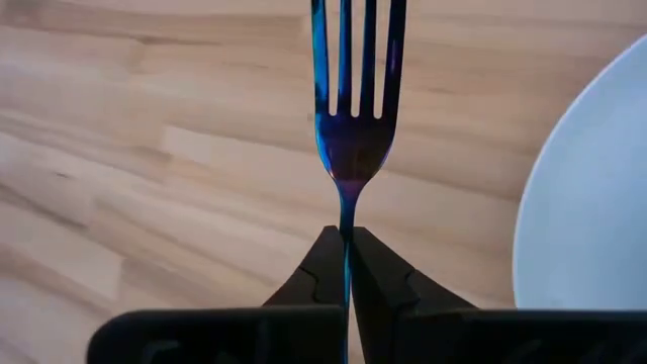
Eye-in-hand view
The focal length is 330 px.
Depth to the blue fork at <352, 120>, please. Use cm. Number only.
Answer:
9.9
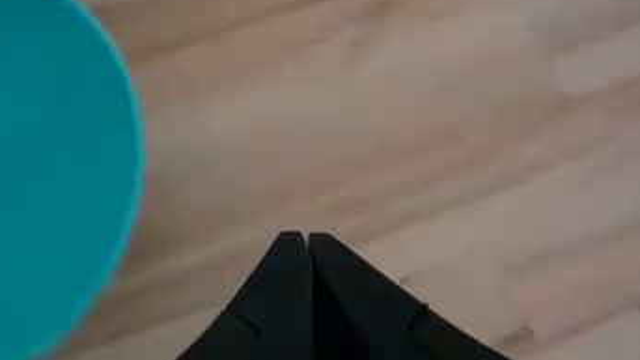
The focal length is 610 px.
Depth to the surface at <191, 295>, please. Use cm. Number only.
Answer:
25.3
